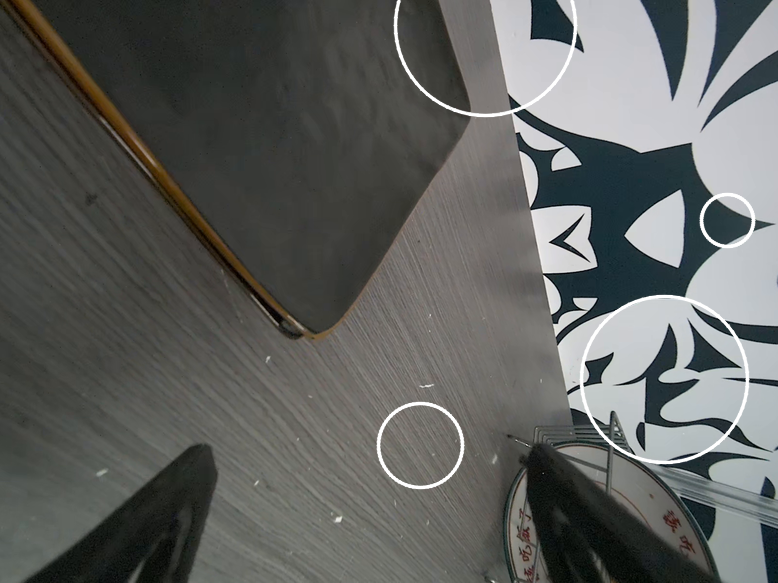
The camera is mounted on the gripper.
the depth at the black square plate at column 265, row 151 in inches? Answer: 4.7 in.
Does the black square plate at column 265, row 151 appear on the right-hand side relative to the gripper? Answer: No.
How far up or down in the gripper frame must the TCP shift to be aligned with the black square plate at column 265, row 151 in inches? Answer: Up 2.9 in.
